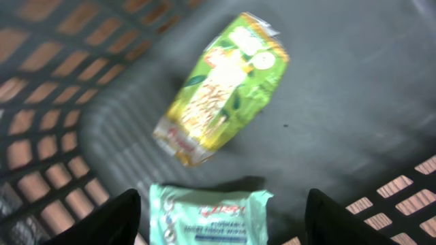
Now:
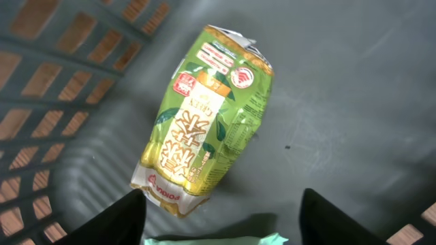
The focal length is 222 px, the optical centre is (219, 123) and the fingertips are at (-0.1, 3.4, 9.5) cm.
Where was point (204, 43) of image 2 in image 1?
[238, 26]
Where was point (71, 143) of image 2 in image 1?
[101, 92]
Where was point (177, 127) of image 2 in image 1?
[202, 92]
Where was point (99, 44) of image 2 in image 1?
[152, 11]
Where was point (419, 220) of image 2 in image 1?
[373, 194]
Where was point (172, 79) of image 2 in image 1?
[205, 52]
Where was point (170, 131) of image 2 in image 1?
[196, 94]
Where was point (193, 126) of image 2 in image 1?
[215, 93]
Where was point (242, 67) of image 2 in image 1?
[265, 52]
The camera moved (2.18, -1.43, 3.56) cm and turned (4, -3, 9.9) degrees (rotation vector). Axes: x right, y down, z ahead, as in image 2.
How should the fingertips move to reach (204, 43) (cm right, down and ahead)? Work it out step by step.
Match in image 1: (238, 26)
Lens distortion: small
Corrected for the turn = (238, 26) rotated by (-4, 3, -9.9) degrees = (234, 41)
Parallax in x = 234 − 204 = 30 px
Pixels from centre = 234 − 219 = 15 px
Depth = (focal length × move right − pixels from centre × move ahead) ÷ parallax = (222 × 2.18 − 15 × 3.56) ÷ 30 = (483.96 − 53.4) ÷ 30 = 430.56 ÷ 30 = 14.4 cm
Right of the camera = (x − centre x) × depth ÷ focal length = (204 − 219) × 14.4 ÷ 222 = -1.0 cm
Down from the camera = (y − centre y) × depth ÷ focal length = (43 − 123) × 14.4 ÷ 222 = -5.2 cm
Offset = (right, down, depth) − fingertips = (-1.0, -5.2, 14.4) − (-0.1, 3.4, 9.5) = (-0.9, -8.6, 4.9) cm
Would the fingertips close on that exact spot? no
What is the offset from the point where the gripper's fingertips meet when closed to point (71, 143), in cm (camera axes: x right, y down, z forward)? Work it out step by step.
Match in image 1: (101, 92)
Lens distortion: small
Corrected for the turn = (101, 92) rotated by (-4, 3, -9.9) degrees = (114, 127)
Parallax in x = 114 − 71 = 43 px
Pixels from centre = 114 − 219 = -105 px
Depth = (focal length × move right − pixels from centre × move ahead) ÷ parallax = (222 × 2.18 − (-105) × 3.56) ÷ 43 = (483.96 − (-373.8)) ÷ 43 = 857.76 ÷ 43 = 19.9 cm
Right of the camera ≈ -13.4 cm
Down from the camera ≈ 1.9 cm
Offset = (right, down, depth) − fingertips = (-13.4, 1.9, 19.9) − (-0.1, 3.4, 9.5) = (-13.3, -1.5, 10.4) cm
Would the fingertips close on that exact spot? no
